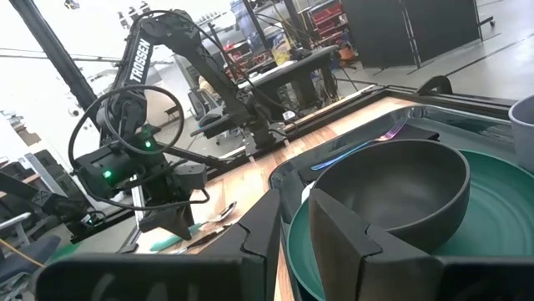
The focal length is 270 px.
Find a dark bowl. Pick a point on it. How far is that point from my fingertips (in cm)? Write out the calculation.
Where the fingertips would meet: pixel (293, 198), depth: about 10.9 cm
Dark bowl: pixel (399, 181), depth: about 32.4 cm
Ahead = object depth - fingertip depth = 32.4 - 10.9 = 21.5 cm
Right of the fingertips: about 14.7 cm
Down from the fingertips: about 1.6 cm
Straight-line distance = sqrt(ahead^2 + right^2 + down^2) = sqrt(21.5^2 + 14.7^2 + 1.6^2) = 26.1 cm
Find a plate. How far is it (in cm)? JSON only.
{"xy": [494, 233], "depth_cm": 25.0}
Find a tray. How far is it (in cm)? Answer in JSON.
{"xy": [471, 132], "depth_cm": 43.3}
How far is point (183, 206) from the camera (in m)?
0.481
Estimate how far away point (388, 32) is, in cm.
373.6
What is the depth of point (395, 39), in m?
3.684
